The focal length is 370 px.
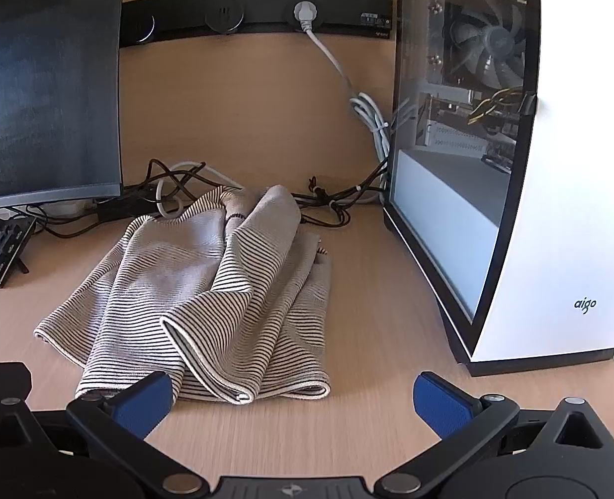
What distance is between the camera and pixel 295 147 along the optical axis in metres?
0.511

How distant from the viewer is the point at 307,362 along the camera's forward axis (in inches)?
10.05

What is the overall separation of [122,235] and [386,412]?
438 millimetres

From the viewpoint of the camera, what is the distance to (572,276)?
22.2 centimetres

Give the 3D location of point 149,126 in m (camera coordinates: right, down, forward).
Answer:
(-0.237, -0.194, 0.510)

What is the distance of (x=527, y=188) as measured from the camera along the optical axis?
0.195 metres

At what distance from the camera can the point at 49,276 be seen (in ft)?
1.265

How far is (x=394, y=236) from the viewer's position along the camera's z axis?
0.494 meters

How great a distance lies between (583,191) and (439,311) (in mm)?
181

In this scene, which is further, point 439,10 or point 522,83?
point 439,10

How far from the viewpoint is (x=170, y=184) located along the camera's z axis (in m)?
0.527

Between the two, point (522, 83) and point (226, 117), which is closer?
point (522, 83)

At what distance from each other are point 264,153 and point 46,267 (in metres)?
0.342

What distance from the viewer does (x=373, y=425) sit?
21.1 centimetres

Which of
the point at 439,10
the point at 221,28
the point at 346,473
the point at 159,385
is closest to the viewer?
the point at 159,385

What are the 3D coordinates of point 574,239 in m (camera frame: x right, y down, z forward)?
(0.185, -0.013, 0.209)

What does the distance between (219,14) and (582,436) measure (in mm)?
547

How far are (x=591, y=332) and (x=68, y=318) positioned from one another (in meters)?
0.459

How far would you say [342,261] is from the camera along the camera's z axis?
0.426 m

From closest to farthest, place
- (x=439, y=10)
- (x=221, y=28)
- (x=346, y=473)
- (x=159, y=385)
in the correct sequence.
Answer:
(x=159, y=385), (x=346, y=473), (x=439, y=10), (x=221, y=28)

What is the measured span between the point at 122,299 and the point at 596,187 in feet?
1.246

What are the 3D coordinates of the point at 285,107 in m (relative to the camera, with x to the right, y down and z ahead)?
(-0.029, -0.198, 0.489)

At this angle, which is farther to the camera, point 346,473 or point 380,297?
point 380,297
